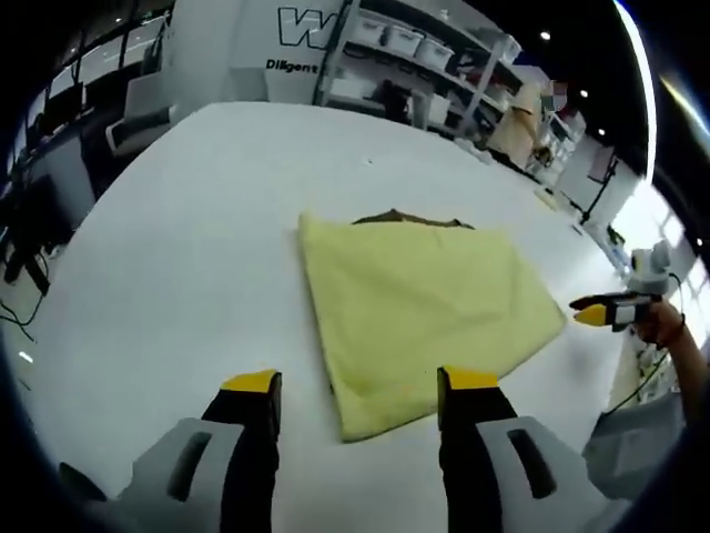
the spot at (321,267) z-depth ... 8.0 inches
camera range to the white counter seen at (166,255) ... 6.6 inches
Euclidean distance the white counter seen at (166,255) to the yellow garment seen at (427,322) ... 9.8 inches
distance camera to the spot at (290,339) ... 6.2 inches
measured depth of the yellow garment seen at (427,322) ... 7.6 inches
the spot at (427,382) / the spot at (297,227) distance ... 7.6 inches
the spot at (276,309) distance to camera ... 6.8 inches
